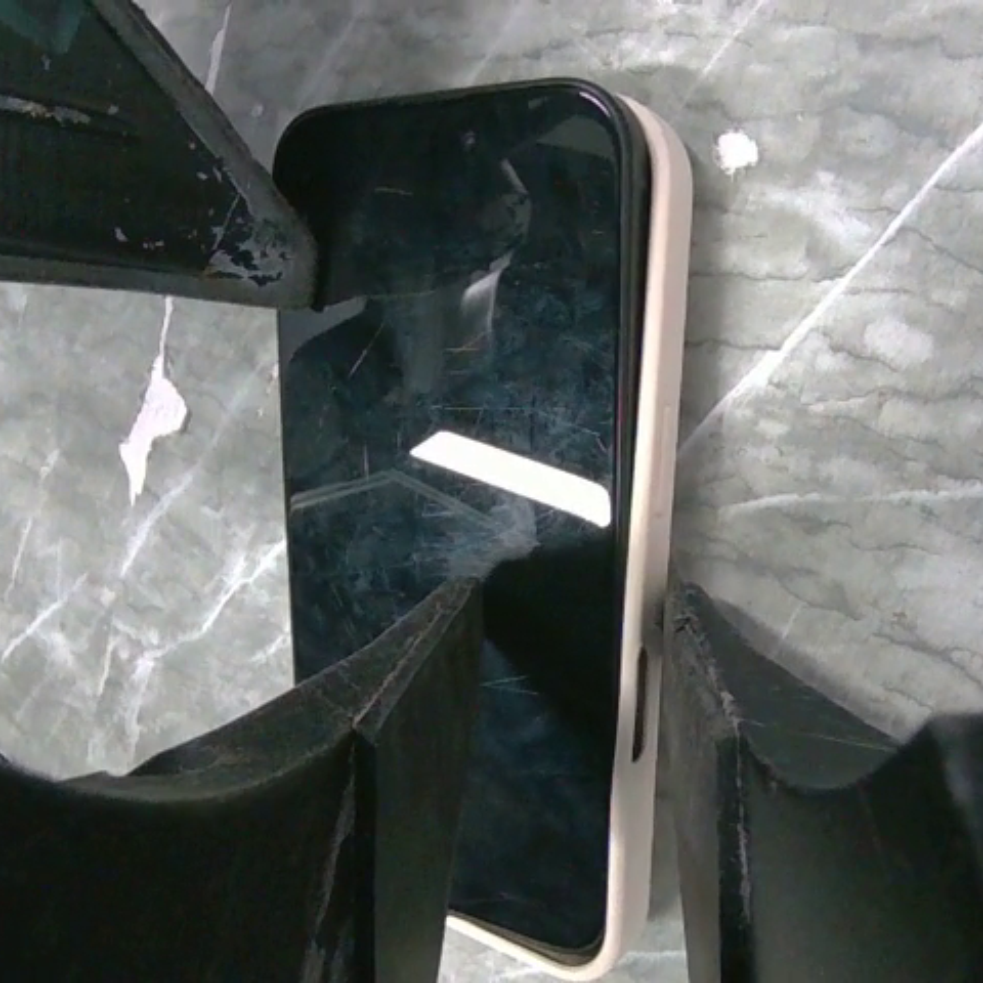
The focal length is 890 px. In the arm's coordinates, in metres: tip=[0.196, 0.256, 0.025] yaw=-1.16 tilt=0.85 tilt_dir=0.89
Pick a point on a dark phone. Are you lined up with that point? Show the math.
Dark phone: pixel (469, 193)
Spot straight below the gripper: (575, 599)
Gap right in the image ≈ -0.016 m
Gap up in the image ≈ 0.066 m
Image right, in the arm's axes = (cos(yaw), sin(yaw)) = (cos(-1.16), sin(-1.16)) = (0.399, -0.917)
Image up, in the arm's axes = (-sin(yaw), cos(yaw)) = (0.917, 0.399)
Move = gap right · image right + gap up · image up = -0.016 · (0.399, -0.917) + 0.066 · (0.917, 0.399) = (0.054, 0.041) m
Goal = tip + move = (0.196, 0.256) + (0.054, 0.041) = (0.250, 0.297) m
Length of the move = √(0.054² + 0.041²) = 0.068 m
Lined up (within 0.02 m)? 0.068 ≥ 0.02, so no
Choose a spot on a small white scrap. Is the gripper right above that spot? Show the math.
Small white scrap: pixel (736, 148)
Spot straight below the gripper: (575, 599)
Gap right in the image ≈ 0.022 m
Gap up in the image ≈ 0.072 m
Image right, in the arm's axes = (cos(yaw), sin(yaw)) = (cos(-1.16), sin(-1.16)) = (0.399, -0.917)
Image up, in the arm's axes = (-sin(yaw), cos(yaw)) = (0.917, 0.399)
Move = gap right · image right + gap up · image up = 0.022 · (0.399, -0.917) + 0.072 · (0.917, 0.399) = (0.075, 0.009) m
Goal = tip + move = (0.196, 0.256) + (0.075, 0.009) = (0.271, 0.265) m
Length of the move = √(0.075² + 0.009²) = 0.076 m
Lined up (within 0.02 m)? 0.076 ≥ 0.02, so no
